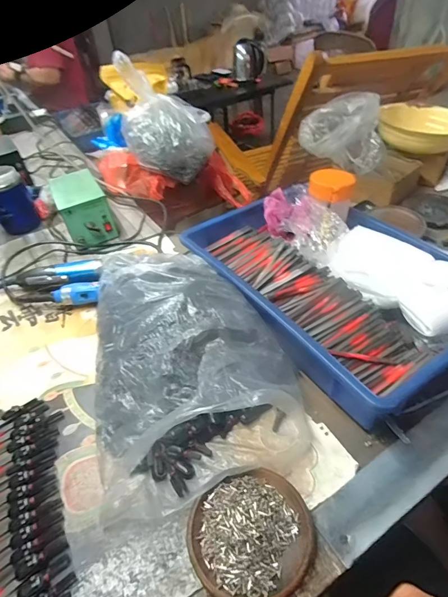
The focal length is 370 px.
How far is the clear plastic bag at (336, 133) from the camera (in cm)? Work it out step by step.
Endpoints: (299, 144), (384, 144)
Physical size ≈ 17.7 cm
Size in the image = 384 - 299 = 85 px
Distance = focal length · physical size / size in the image = 370 · 17.7 / 85 = 77.0 cm
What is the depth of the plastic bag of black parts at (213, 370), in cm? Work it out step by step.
Endpoints: (164, 254), (164, 517)
Physical size ≈ 34.0 cm
Size in the image = 517 - 254 = 263 px
Distance = focal length · physical size / size in the image = 370 · 34.0 / 263 = 47.8 cm
